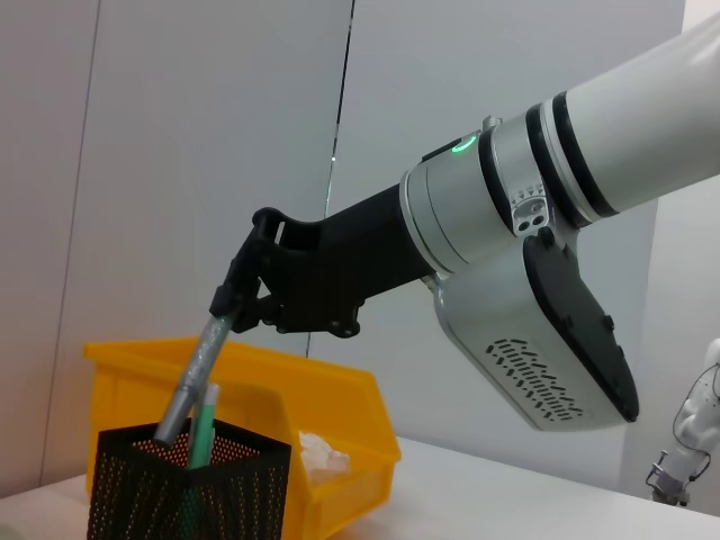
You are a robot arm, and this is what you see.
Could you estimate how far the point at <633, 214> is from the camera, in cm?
~77 cm

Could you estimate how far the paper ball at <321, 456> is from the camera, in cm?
~51 cm

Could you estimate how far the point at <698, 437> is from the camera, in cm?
~176 cm

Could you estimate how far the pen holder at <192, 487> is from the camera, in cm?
~31 cm

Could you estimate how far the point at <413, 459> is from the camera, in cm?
~76 cm

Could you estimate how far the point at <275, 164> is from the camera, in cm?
~79 cm

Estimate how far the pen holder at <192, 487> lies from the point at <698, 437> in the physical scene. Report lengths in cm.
~177 cm

